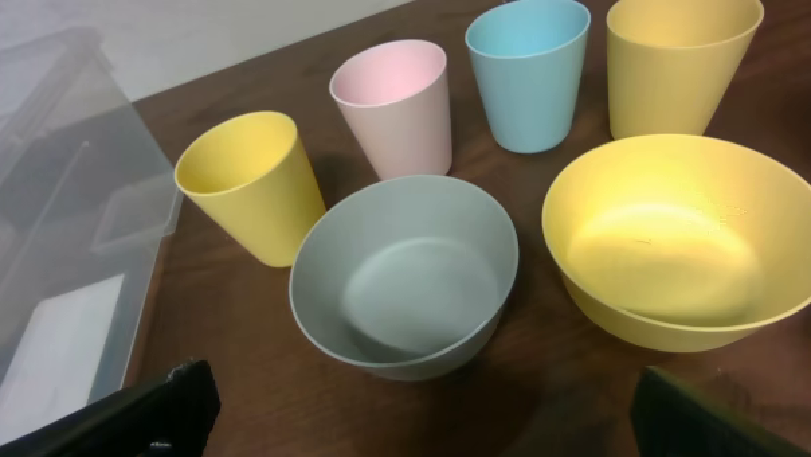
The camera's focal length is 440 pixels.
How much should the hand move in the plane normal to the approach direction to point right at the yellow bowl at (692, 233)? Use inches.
Right 6.0 inches; down 1.0 inches.
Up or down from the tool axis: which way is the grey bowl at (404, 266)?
Down.
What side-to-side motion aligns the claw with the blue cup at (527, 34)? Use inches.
Right 2.9 inches.
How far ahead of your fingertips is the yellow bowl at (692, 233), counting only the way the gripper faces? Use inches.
Approx. 6.0 inches.
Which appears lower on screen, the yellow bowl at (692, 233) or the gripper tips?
The gripper tips.
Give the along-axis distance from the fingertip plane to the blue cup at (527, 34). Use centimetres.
Approx. 26.1 centimetres.
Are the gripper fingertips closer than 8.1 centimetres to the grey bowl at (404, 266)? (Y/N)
N.
